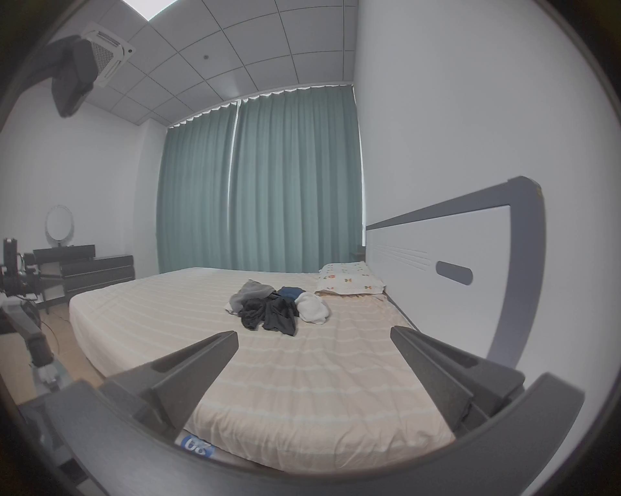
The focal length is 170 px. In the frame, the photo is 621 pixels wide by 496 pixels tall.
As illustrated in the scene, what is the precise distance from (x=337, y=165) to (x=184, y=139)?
8.624ft

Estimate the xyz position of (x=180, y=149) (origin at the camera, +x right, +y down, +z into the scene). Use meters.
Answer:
(-2.185, -1.674, 2.133)

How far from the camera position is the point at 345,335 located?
0.559 m

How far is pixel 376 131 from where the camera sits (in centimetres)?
102.2

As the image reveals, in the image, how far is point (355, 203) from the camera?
187.2 cm

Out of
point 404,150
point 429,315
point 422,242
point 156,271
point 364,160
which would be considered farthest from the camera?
point 156,271

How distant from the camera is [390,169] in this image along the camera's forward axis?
842 millimetres

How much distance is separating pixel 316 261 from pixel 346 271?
0.778m

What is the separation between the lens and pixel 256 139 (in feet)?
6.403

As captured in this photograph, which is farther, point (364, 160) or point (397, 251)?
point (364, 160)

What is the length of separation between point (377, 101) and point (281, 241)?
1675 mm

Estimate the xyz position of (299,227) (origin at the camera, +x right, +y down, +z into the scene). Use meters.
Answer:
(-0.118, -0.245, 1.970)

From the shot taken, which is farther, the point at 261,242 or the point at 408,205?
the point at 261,242

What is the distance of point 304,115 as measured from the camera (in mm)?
1846

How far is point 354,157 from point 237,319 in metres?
2.002

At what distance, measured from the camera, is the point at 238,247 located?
2099 mm

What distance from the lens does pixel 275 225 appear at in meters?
2.005

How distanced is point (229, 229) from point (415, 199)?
82.95 inches

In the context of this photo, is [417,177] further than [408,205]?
No

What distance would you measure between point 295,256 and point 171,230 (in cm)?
214.6

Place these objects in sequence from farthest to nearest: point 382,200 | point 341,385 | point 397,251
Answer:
1. point 382,200
2. point 397,251
3. point 341,385

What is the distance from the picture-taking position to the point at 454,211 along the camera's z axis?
33.6 cm

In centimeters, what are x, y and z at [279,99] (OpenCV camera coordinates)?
(-42.6, -210.5, 186.7)
